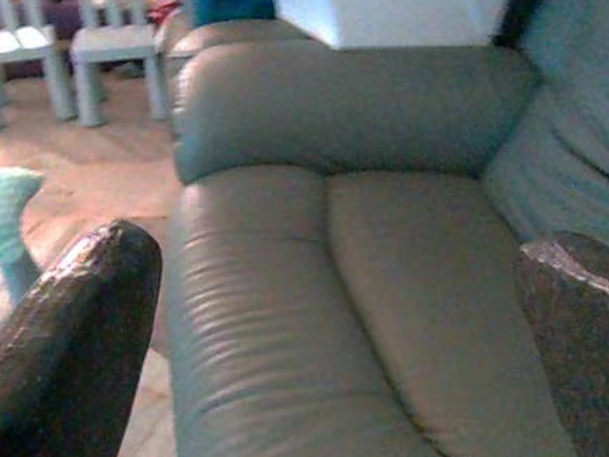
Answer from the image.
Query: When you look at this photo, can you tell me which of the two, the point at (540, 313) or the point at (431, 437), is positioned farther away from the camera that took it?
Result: point at (431, 437)
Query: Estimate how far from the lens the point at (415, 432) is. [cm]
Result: 51.8
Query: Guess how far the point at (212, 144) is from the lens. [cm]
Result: 84.9
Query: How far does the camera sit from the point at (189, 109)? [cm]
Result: 86.7
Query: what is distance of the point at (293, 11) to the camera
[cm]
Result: 107.9
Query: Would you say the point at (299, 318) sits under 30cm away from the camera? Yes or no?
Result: No
